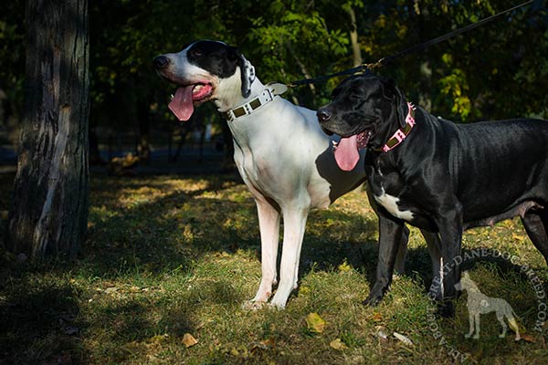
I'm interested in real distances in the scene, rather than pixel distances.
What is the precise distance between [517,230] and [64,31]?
5.74 meters

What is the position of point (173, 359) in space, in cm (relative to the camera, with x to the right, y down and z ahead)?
(-61, 107, 362)

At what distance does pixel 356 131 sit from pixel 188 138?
134 feet

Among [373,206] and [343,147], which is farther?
[373,206]

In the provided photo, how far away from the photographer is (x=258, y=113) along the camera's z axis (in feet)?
14.6

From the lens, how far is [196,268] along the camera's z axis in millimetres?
5652

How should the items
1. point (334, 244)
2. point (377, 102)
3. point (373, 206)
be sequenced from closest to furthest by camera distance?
point (377, 102), point (373, 206), point (334, 244)

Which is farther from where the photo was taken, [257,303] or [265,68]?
[265,68]

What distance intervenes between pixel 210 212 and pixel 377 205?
5552 millimetres

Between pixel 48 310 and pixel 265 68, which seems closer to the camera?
pixel 48 310

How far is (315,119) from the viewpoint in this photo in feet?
15.8

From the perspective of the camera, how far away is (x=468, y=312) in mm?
3975

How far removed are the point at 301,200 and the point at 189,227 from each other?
12.0 feet

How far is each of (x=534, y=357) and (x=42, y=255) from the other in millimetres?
4315

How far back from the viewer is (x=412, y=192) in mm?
3947

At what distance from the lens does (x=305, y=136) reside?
180 inches

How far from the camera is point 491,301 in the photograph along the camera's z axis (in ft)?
13.3

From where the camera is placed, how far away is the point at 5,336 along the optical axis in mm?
3902

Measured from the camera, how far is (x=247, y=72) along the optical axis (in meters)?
4.44

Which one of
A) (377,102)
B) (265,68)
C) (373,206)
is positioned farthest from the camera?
(265,68)

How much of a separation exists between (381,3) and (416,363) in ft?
53.5

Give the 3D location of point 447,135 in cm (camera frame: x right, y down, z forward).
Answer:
(118, -32, 409)

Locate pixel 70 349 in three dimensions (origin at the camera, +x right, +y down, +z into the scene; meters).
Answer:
(-1.28, 1.06, 3.78)
